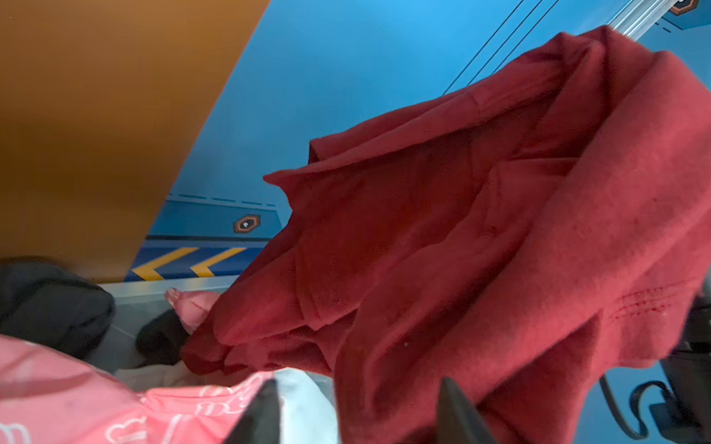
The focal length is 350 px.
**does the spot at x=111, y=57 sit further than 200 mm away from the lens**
yes

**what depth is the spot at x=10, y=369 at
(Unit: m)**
about 0.234 m

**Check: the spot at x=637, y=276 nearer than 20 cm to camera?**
yes

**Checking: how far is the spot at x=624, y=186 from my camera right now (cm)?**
about 15.1 cm

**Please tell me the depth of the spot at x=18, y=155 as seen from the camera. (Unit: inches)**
about 12.7 in

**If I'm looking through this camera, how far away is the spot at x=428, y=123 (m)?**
about 0.233 m

